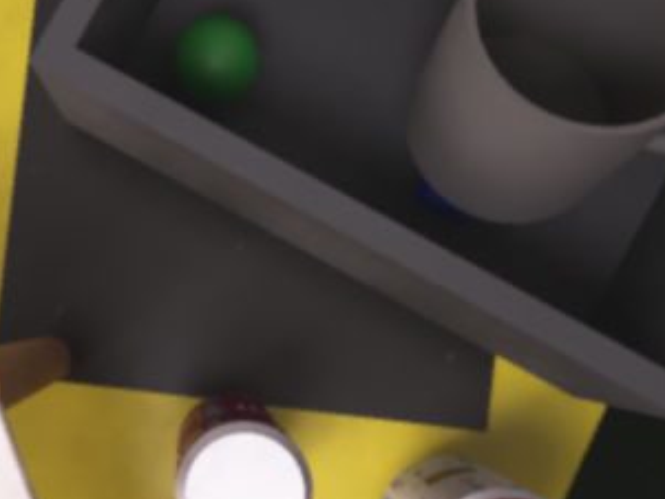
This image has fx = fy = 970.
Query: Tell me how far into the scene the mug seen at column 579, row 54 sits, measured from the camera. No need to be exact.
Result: approximately 0.46 m
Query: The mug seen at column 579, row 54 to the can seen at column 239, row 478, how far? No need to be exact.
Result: approximately 0.24 m
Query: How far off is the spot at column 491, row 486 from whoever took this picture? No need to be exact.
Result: approximately 0.42 m
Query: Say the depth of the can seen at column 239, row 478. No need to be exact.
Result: approximately 0.36 m
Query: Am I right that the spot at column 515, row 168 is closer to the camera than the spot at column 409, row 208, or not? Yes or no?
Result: yes
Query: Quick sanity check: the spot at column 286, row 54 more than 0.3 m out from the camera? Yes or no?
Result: yes
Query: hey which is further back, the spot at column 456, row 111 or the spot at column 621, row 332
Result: the spot at column 621, row 332
